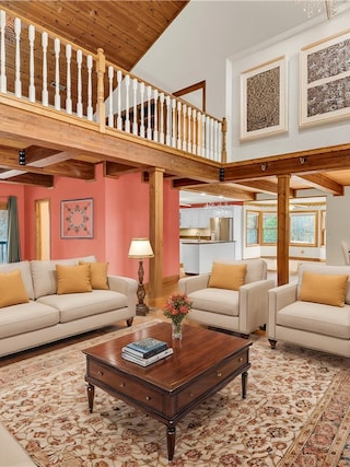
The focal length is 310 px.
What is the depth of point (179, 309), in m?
2.352
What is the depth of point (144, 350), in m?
2.100
